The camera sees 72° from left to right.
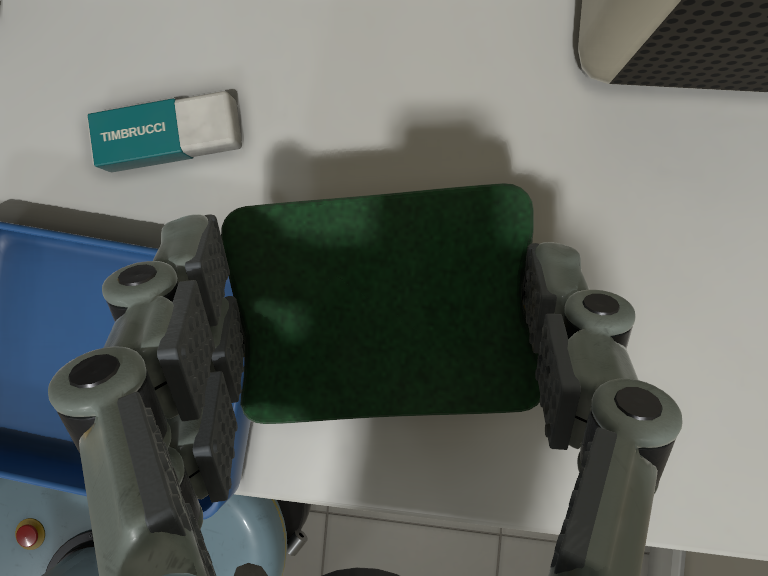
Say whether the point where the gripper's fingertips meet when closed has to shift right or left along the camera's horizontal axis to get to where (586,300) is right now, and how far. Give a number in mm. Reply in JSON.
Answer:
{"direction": "right", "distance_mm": 47}

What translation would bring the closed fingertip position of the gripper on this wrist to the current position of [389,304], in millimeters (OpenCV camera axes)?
(3, 5, 8)

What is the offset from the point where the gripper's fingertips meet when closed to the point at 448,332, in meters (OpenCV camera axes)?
(0.020, 0.012, 0.006)

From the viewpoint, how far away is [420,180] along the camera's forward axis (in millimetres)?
221

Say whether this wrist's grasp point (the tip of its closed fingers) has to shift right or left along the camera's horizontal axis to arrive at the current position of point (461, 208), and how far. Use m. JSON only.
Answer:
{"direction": "right", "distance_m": 0.024}

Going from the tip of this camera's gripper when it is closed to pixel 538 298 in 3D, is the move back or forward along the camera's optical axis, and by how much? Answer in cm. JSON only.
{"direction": "back", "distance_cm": 1.9}

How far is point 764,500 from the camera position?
0.21 metres

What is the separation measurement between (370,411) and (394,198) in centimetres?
6.2

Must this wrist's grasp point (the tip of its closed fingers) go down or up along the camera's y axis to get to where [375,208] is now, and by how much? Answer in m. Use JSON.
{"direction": "up", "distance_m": 0.023}

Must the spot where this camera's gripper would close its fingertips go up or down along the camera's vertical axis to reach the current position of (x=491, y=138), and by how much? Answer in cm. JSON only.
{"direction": "up", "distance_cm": 6.2}

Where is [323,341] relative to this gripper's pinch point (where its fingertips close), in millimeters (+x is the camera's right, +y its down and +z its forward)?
(-16, 15, 10)

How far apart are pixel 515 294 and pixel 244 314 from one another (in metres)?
0.08

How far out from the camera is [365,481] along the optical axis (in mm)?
222

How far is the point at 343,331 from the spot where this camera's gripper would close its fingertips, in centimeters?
1.9

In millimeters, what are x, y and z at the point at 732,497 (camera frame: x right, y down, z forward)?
(138, 83, 210)

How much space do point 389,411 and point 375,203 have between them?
6.1 cm

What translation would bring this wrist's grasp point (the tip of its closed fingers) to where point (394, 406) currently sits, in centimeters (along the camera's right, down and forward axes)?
(0.5, 3.4, 0.9)

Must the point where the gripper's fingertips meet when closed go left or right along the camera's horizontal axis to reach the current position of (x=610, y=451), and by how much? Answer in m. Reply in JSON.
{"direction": "right", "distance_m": 0.039}

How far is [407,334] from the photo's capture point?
15.4 cm

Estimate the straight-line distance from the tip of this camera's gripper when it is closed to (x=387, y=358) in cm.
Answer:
2.2
